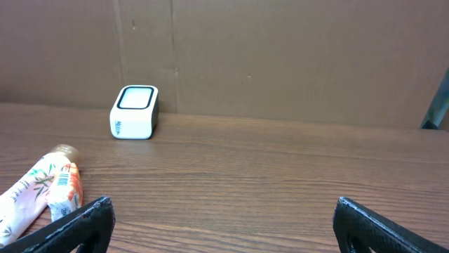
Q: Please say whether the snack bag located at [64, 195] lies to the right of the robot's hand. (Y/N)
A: N.
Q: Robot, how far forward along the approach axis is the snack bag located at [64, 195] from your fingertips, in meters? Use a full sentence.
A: The gripper's remaining advance to be level with the snack bag located at [64, 195] is 0.145 meters.
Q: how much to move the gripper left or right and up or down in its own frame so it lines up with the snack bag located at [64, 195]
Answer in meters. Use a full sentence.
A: In gripper coordinates, pointing the fingers straight at the snack bag located at [64, 195] calls for a shift of 0.197 meters to the left and 0.124 meters down.
